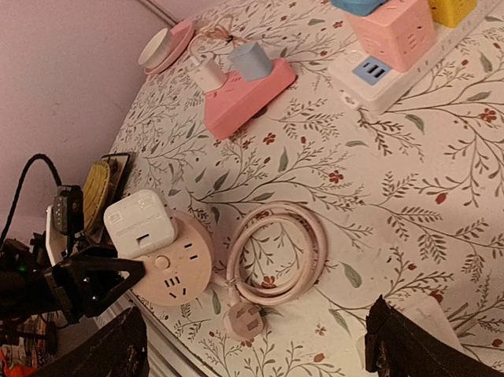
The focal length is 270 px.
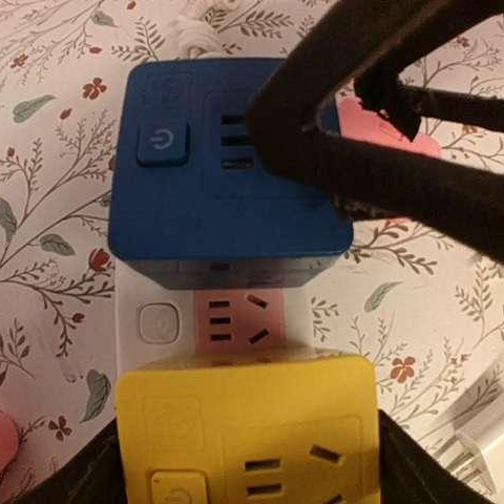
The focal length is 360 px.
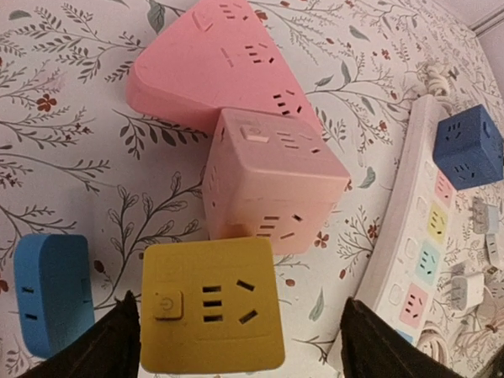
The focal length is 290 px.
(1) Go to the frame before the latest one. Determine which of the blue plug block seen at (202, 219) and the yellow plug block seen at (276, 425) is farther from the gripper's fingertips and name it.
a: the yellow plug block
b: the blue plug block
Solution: b
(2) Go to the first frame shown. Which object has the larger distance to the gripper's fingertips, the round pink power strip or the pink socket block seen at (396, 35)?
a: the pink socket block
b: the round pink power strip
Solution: a
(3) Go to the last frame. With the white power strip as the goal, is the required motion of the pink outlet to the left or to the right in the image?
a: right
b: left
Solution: a
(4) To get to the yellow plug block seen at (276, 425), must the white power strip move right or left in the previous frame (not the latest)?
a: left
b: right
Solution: b
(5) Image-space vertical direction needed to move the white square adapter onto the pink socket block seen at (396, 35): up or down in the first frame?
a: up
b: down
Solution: a
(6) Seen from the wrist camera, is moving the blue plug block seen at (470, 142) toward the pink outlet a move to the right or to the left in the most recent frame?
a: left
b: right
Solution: a
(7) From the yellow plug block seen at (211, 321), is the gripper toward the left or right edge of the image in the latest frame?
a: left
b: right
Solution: b
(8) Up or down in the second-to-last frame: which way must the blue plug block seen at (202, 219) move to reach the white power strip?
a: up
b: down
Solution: b
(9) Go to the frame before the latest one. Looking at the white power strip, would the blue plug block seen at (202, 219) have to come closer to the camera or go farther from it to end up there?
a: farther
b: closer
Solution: a
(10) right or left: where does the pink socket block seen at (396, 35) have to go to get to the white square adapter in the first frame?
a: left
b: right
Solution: a
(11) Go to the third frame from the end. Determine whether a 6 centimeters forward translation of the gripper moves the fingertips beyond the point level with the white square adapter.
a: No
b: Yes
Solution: a
